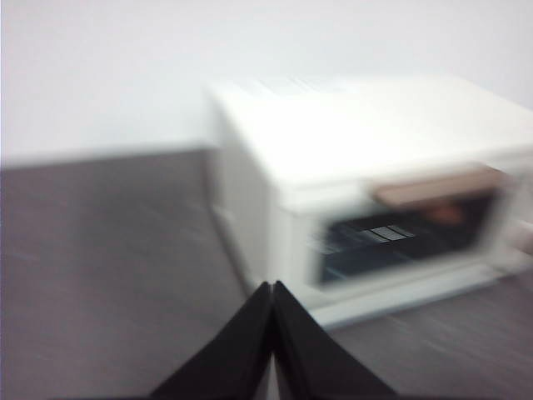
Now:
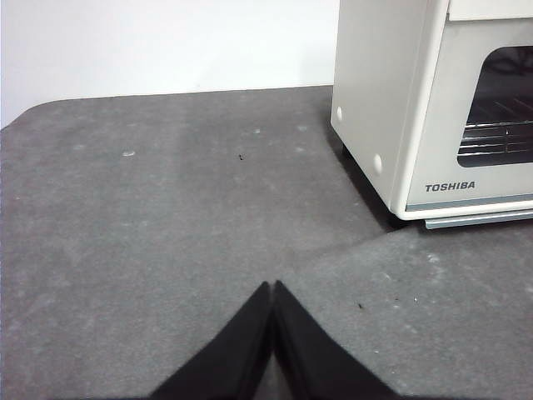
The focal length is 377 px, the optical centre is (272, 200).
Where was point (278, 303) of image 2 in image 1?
on the gripper
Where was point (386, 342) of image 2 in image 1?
out of view
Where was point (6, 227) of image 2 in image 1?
out of view
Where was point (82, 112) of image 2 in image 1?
out of view
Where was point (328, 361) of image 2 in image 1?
on the gripper
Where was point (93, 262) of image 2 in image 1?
out of view
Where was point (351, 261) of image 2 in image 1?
hidden
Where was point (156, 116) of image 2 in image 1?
[48, 197]
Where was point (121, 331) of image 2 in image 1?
out of view
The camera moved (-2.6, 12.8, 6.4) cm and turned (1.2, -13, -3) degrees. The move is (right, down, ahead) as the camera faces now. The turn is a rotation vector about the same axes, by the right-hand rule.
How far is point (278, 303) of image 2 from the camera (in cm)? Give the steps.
Match in image 1: it moves with the camera, so can't triangulate
Depth by eye ≈ 10.8 cm
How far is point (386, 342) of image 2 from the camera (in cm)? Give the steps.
Match in image 1: out of view, so can't triangulate
Depth by eye ≈ 24.6 cm
